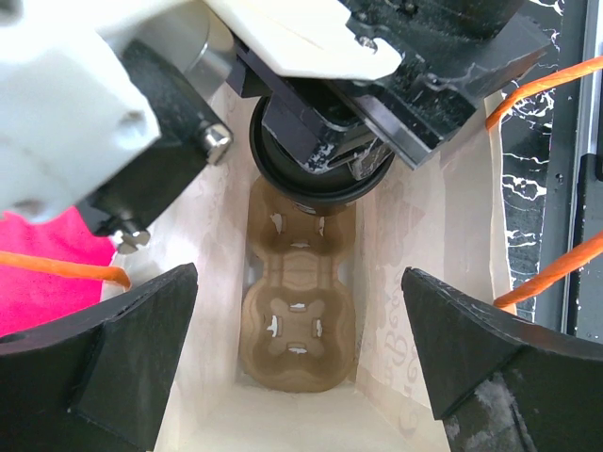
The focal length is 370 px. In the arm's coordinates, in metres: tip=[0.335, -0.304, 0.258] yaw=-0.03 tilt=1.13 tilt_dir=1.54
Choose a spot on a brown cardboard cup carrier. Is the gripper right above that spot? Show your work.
Brown cardboard cup carrier: at (298, 310)
Going straight down, the gripper lands at: (299, 308)
Offset right in the picture ≈ 0.000 m
Offset up in the picture ≈ -0.002 m
Picture right, in the arm's axes = (cos(yaw), sin(yaw)) = (cos(-0.03), sin(-0.03)) = (1.000, -0.030)
Picture up, in the arm's axes = (-sin(yaw), cos(yaw)) = (0.030, 1.000)
Move = offset right · picture right + offset up · picture up = 0.000 · (1.000, -0.030) + (-0.002) · (0.030, 1.000) = (0.000, -0.002) m
Target = tip + move = (0.335, -0.304) + (0.000, -0.002) = (0.335, -0.306) m
Length of the move = √(0.000² + (-0.002)²) = 0.002 m
Lined up (within 0.02 m)? 0.002 < 0.02, so yes
